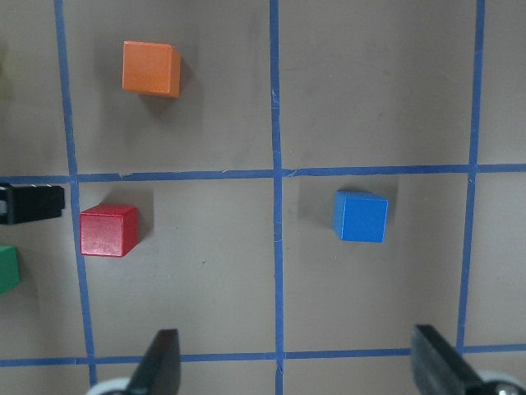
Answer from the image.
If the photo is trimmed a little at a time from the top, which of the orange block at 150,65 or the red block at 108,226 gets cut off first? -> The orange block
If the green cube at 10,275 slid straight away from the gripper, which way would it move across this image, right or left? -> Left
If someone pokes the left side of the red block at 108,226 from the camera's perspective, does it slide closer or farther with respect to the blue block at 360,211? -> Closer
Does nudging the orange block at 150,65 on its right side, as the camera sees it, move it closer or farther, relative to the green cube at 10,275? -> Closer
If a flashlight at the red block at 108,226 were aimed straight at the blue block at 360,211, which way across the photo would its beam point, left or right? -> Right
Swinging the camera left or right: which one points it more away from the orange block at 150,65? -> Right
